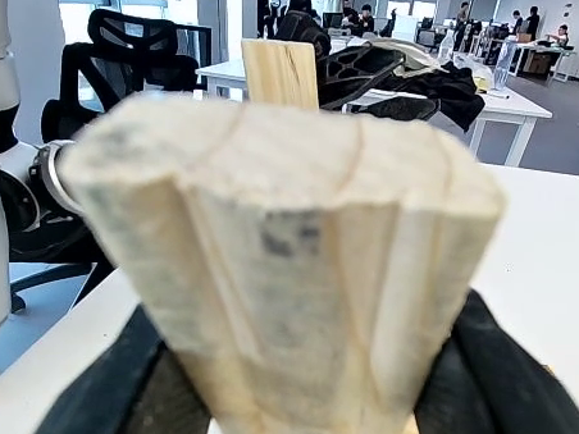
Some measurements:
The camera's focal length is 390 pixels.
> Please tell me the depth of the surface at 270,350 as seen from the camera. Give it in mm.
60 mm from the camera.
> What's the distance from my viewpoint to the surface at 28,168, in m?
Approximately 0.377 m.
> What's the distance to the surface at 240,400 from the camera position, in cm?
Close to 6.9 cm.
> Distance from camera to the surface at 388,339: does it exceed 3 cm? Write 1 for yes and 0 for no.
1
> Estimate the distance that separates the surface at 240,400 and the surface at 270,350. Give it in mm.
roughly 16 mm
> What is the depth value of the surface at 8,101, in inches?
Close to 14.8 in.
